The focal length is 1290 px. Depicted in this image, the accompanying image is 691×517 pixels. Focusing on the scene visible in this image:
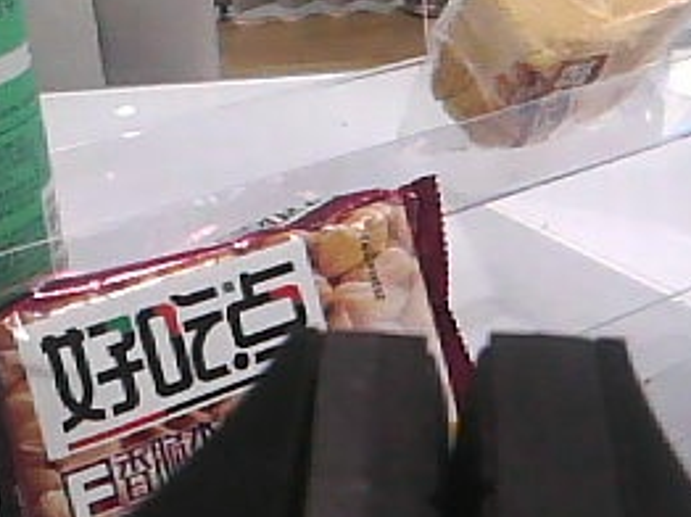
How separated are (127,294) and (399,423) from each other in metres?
0.242

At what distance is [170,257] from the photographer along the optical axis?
0.357 metres

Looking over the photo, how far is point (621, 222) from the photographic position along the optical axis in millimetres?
655

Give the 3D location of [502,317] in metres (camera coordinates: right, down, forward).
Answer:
(0.070, 0.026, 0.576)

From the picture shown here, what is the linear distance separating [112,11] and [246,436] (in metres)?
1.542

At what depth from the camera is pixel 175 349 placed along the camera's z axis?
343 mm

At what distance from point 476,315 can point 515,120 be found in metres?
0.166

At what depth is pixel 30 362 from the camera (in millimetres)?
329

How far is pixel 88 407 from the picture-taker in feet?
1.095

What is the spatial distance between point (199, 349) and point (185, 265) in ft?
0.073

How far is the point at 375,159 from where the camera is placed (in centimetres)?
40.4

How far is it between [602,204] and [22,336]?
1.354 ft

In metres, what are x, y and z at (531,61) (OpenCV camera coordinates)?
(0.061, -0.065, 0.421)

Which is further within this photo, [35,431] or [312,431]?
[35,431]

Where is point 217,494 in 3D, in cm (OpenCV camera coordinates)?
(-0.9, 1.6, 9.3)

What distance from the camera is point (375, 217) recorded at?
0.372 meters

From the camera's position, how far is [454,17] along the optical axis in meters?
0.451

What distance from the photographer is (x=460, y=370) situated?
1.283 ft

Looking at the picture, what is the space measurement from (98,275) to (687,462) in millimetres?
229

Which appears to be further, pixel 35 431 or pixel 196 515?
pixel 35 431
